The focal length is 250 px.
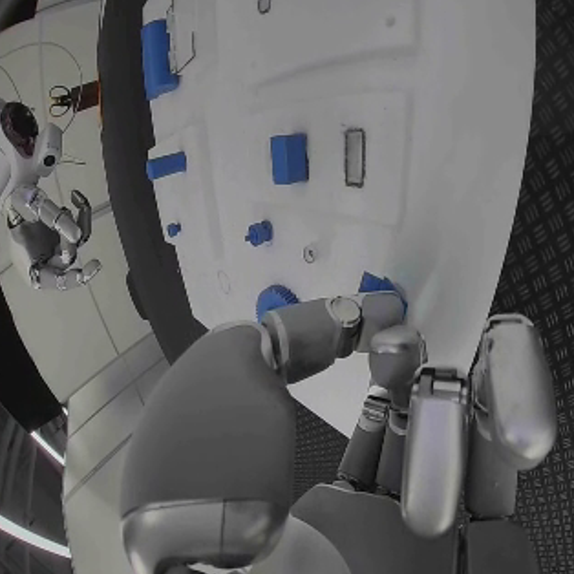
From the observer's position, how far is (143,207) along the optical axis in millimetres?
461

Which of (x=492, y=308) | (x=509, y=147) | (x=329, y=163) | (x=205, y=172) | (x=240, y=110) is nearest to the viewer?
(x=509, y=147)

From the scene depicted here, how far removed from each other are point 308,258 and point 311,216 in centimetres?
2.4

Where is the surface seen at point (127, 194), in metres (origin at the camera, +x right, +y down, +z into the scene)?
(-0.370, -0.182, 0.513)

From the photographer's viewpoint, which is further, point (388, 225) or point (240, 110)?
point (240, 110)

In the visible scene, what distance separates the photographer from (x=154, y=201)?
0.40 m

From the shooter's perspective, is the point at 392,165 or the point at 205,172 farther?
the point at 205,172

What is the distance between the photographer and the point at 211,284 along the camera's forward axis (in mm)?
298

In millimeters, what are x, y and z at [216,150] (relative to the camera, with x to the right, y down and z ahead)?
(-62, -95, 205)

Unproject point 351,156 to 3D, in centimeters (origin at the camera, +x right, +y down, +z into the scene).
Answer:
(3.0, -5.3, 11.5)

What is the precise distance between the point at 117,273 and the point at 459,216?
207.0 centimetres

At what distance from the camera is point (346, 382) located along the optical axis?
178 millimetres

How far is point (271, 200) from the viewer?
0.548 ft

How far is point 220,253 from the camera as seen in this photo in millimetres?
251

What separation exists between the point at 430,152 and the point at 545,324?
0.275 feet

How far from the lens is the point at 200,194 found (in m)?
0.23

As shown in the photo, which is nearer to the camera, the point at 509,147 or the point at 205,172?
the point at 509,147

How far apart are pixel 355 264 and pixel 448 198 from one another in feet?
0.20

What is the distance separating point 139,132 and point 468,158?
0.43 metres

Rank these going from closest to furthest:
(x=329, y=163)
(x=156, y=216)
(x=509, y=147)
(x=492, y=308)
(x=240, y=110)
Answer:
(x=509, y=147)
(x=492, y=308)
(x=329, y=163)
(x=240, y=110)
(x=156, y=216)

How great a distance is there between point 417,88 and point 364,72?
1.06 inches

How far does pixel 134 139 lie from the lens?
352mm

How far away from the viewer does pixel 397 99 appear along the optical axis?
0.298ft
